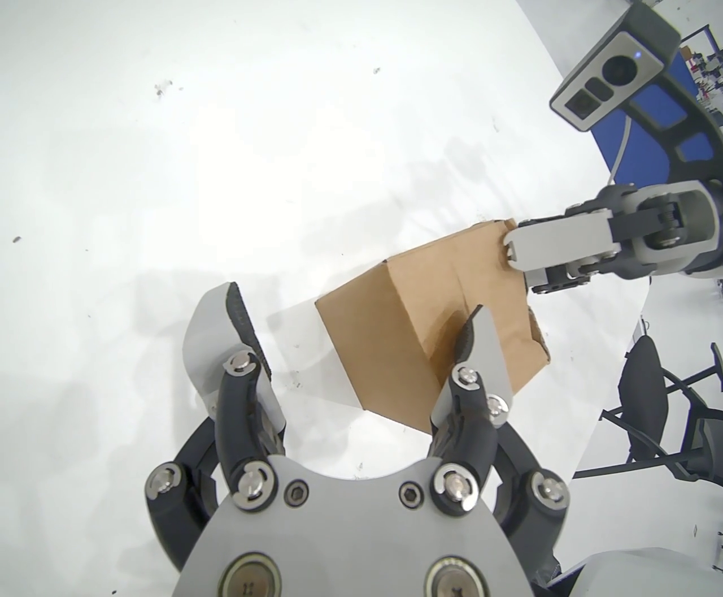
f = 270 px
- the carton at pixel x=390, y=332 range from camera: 4.6 inches.
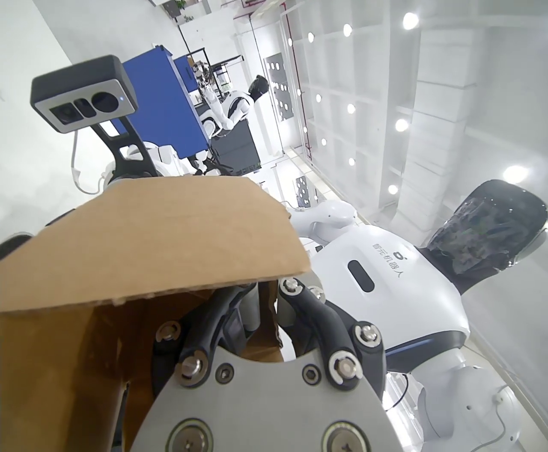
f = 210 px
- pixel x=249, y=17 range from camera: 208.4 inches.
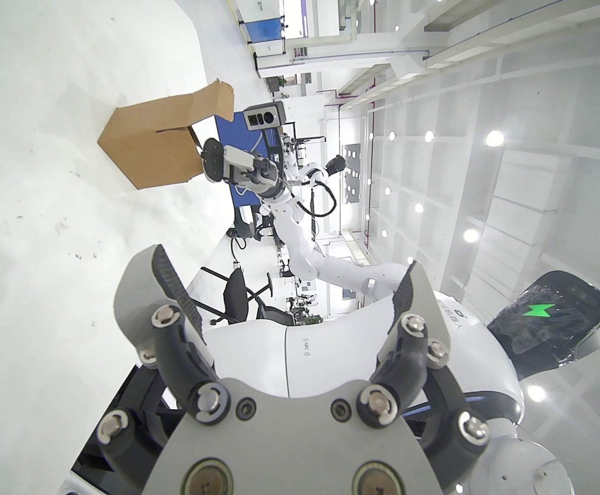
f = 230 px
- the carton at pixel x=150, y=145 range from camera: 10.8 inches.
